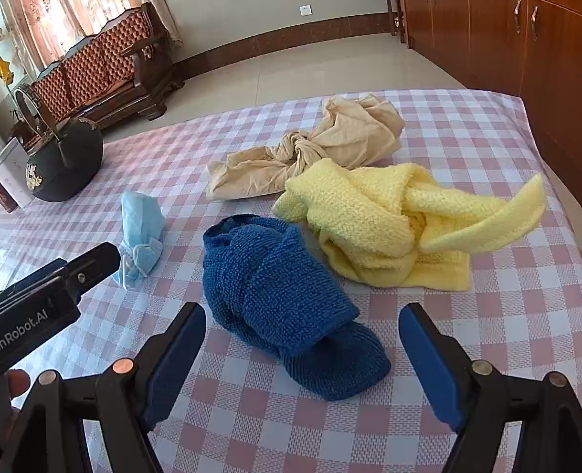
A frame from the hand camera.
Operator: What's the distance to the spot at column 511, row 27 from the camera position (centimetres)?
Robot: It's roughly 59.5 centimetres from the lens.
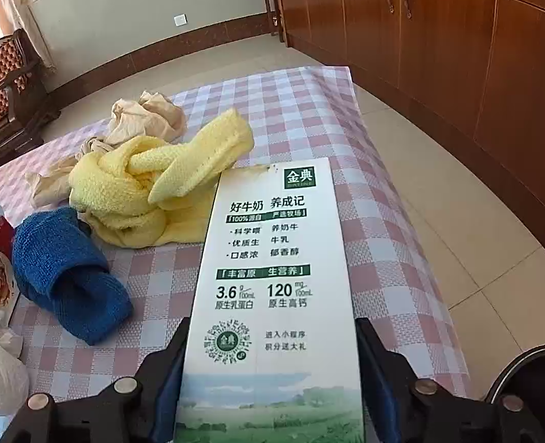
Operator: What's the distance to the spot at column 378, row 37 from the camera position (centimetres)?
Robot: It's roughly 98.0 centimetres from the lens.
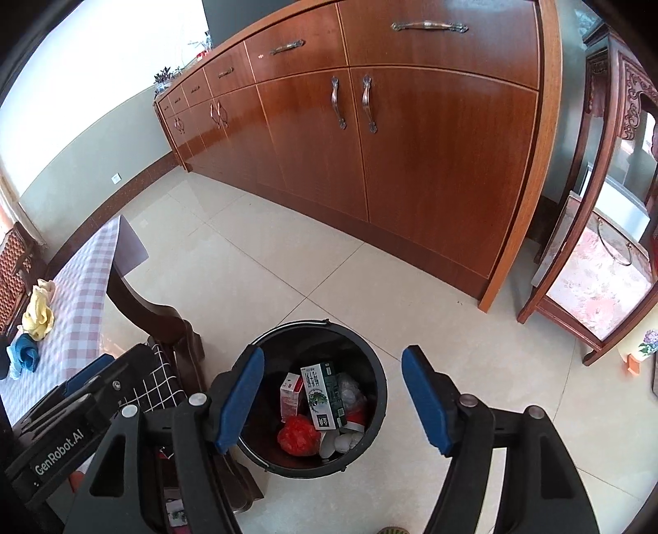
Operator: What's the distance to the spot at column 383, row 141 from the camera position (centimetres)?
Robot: It's roughly 49.1 centimetres from the lens.
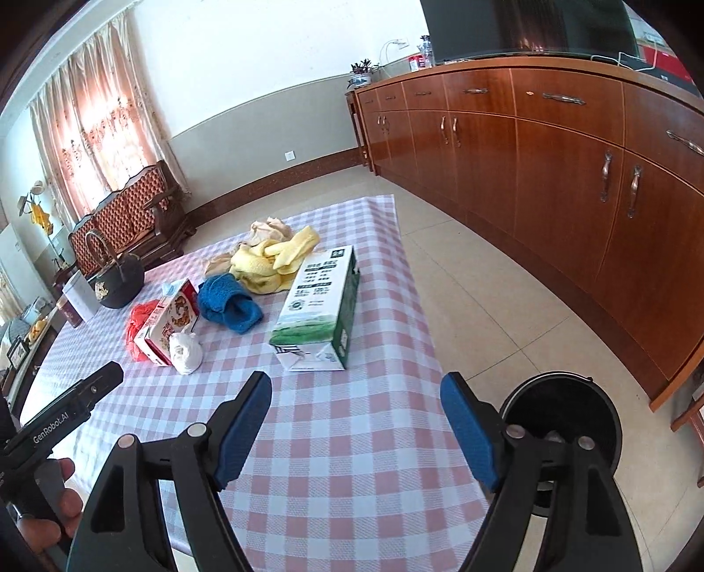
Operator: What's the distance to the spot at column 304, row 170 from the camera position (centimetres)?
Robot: It's roughly 238.0 centimetres from the lens.
